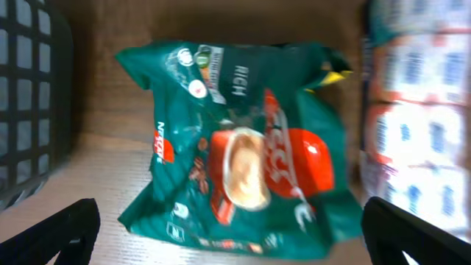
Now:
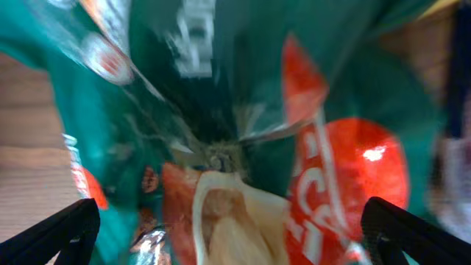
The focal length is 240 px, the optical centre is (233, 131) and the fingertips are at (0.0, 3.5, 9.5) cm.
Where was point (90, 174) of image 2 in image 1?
[168, 142]
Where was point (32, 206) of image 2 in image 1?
[99, 177]
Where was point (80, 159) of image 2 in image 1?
[163, 134]
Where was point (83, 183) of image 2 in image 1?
[160, 149]
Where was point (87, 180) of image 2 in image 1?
[164, 146]
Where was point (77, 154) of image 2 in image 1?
[162, 132]
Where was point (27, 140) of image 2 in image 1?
[109, 132]
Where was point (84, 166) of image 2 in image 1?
[165, 138]
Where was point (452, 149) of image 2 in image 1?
[362, 156]
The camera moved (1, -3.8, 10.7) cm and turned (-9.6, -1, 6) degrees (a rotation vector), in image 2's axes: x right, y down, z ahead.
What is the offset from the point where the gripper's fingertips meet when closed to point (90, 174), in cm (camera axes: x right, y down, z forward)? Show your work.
In image 1: (168, 142)
Lens distortion: small
Corrected for the turn = (168, 142) rotated by (9.6, 1, -6) degrees = (172, 108)
Parallax in x = 172 - 90 = 82 px
Pixels from centre = 172 - 233 = -61 px
Depth = (focal length × move right - pixels from centre × move ahead) / parallax = (240 × 1 - (-61) × 10.7) / 82 = (240 - (-652.7)) / 82 = 892.7 / 82 = 10.9 cm
Right of the camera = (x - centre x) × depth / focal length = (90 - 233) × 10.9 / 240 = -6.5 cm
Down from the camera = (y - centre y) × depth / focal length = (174 - 131) × 10.9 / 240 = 2.0 cm
From the fingertips = (right, down, depth) - fingertips = (-6.5, 2.0, 10.9) - (0.0, 3.5, 9.5) = (-6.5, -1.5, 1.4) cm
Between the fingers? no
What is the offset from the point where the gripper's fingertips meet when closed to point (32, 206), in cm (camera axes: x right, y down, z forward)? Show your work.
In image 1: (99, 177)
Lens distortion: small
Corrected for the turn = (99, 177) rotated by (9.6, 1, -6) degrees = (111, 149)
Parallax in x = 111 - 32 = 79 px
Pixels from centre = 111 - 233 = -122 px
Depth = (focal length × move right - pixels from centre × move ahead) / parallax = (240 × 1 - (-122) × 10.7) / 79 = (240 - (-1305.4)) / 79 = 1545.4 / 79 = 19.6 cm
Right of the camera ≈ -16.6 cm
Down from the camera ≈ 6.2 cm
From the fingertips = (right, down, depth) - fingertips = (-16.6, 6.2, 19.6) - (0.0, 3.5, 9.5) = (-16.6, 2.7, 10.1) cm
Between the fingers? no
